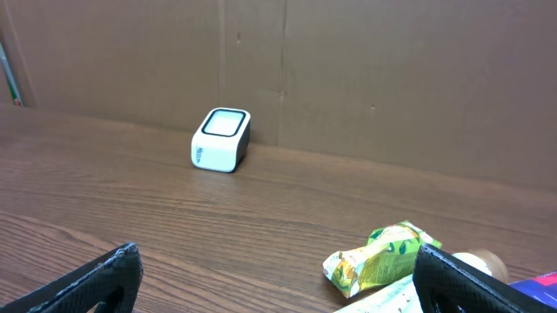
Operator: How far in the gripper's pointing direction does the green packet seen at 370,266 lie beyond the fingertips?
Options: 15.3 inches | 5.7 inches | 9.4 inches
Robot: 5.7 inches
Operator: Distance and direction, both horizontal and vertical, from the gripper's aim to the green packet seen at 370,266?
Options: right by 3.8 inches; down by 6.0 inches | right by 3.8 inches; up by 6.0 inches | left by 3.8 inches; up by 6.0 inches | left by 3.8 inches; down by 6.0 inches
Robot: right by 3.8 inches; down by 6.0 inches
